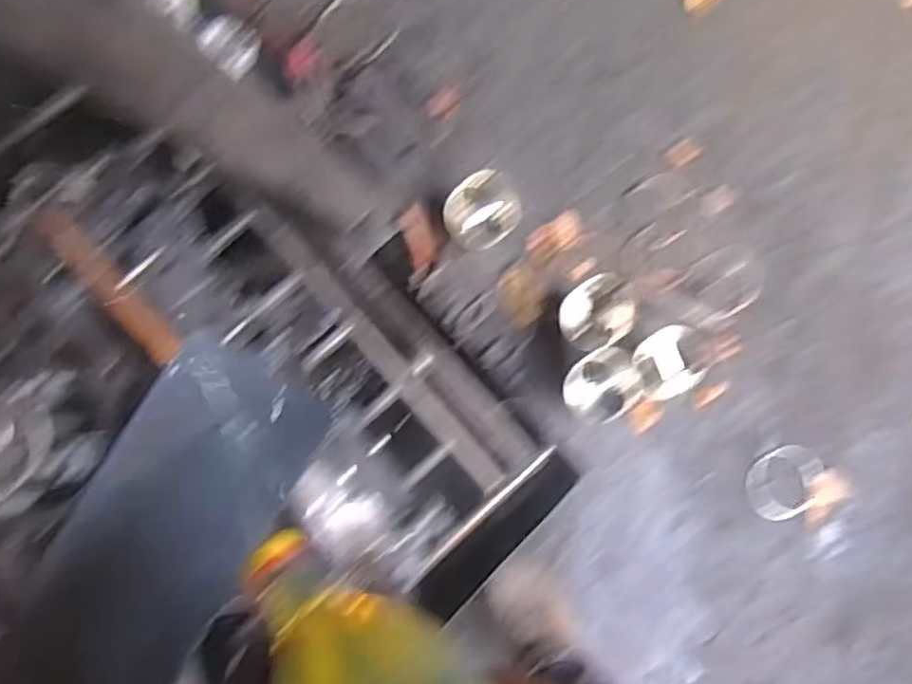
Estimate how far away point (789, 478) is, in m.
1.094
